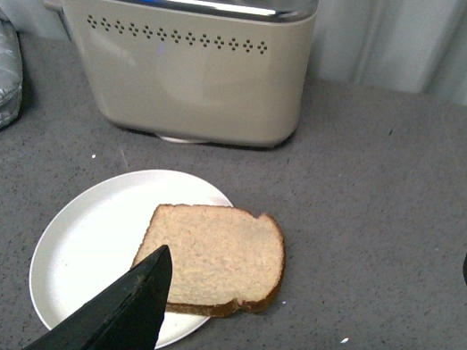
In the wrist camera image, does the plate at column 107, row 220 need to be moved right or left to be at the toaster at column 193, row 44?
Answer: right
To put the bread at column 226, row 251 at the toaster at column 193, row 44, which way in the frame must it move? Answer with up or down.
Answer: up
jaws right of the bread at column 226, row 251? Write 1 for yes and 0 for no.
Answer: 1
Hey, in this wrist-cam shot, is the plate at column 107, row 220 down or up from the toaster at column 193, row 44?
Answer: down
